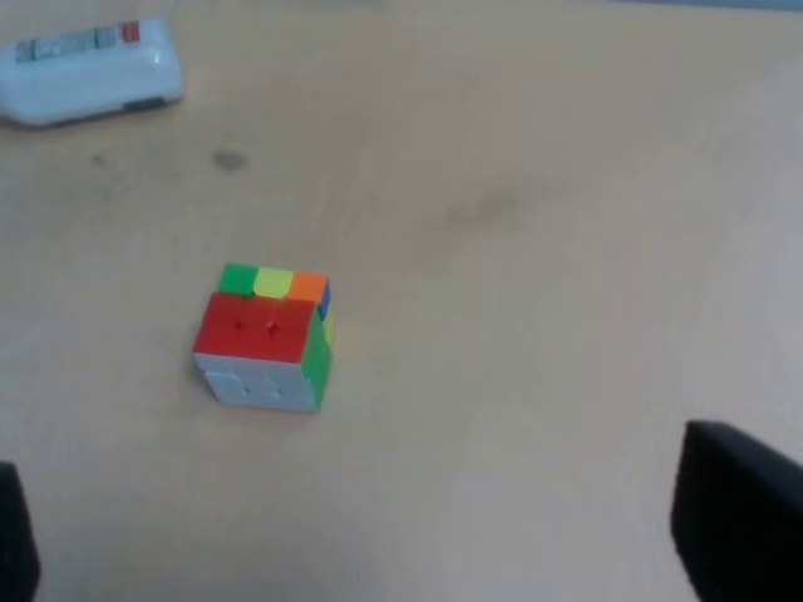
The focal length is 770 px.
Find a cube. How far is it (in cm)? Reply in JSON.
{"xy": [262, 337], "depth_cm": 37.2}
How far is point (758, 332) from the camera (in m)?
0.431
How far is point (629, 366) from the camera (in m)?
0.420
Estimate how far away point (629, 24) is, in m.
0.587
